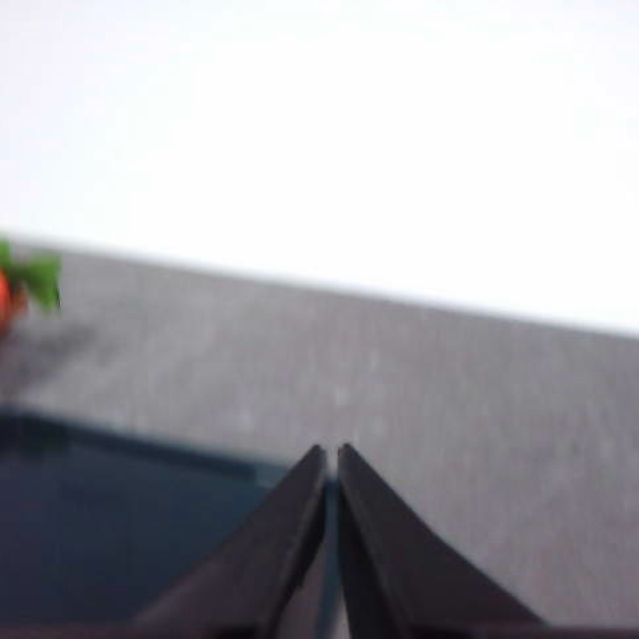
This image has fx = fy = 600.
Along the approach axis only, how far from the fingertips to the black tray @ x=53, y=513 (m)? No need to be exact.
Approx. 0.17 m
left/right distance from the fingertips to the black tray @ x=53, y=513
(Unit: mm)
Left by 156 mm
